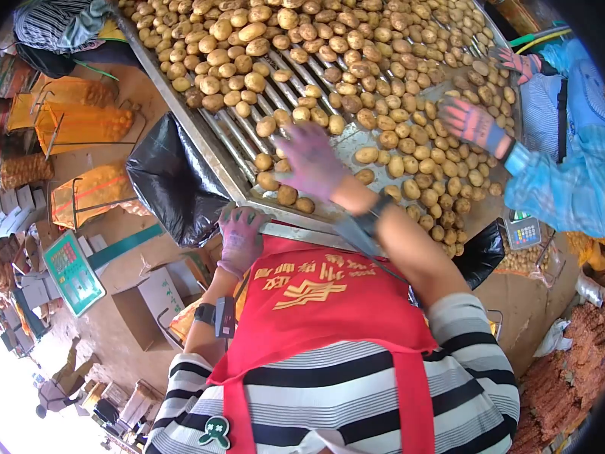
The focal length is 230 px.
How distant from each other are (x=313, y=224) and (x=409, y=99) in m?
0.374

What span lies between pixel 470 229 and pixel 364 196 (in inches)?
17.15

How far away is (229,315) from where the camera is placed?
0.342 metres

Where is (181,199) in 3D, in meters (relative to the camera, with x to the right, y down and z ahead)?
(-0.407, -0.099, 0.712)

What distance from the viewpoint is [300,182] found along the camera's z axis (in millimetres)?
394

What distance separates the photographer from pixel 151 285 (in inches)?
39.70

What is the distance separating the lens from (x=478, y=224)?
535 millimetres

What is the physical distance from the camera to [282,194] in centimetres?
51.3

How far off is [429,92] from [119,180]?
137.2 centimetres

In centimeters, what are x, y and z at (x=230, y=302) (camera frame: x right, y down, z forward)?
(-11.7, 12.4, 35.7)

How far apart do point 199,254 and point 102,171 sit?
74.4cm

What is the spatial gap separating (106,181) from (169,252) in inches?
26.04

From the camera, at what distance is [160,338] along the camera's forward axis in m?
0.976

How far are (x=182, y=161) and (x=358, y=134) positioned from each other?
1.860 ft

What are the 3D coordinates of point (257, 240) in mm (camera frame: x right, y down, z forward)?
(-90, 27, 456)

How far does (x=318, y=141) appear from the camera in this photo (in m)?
0.370

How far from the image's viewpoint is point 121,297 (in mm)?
874

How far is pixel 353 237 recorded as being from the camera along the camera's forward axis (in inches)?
12.94
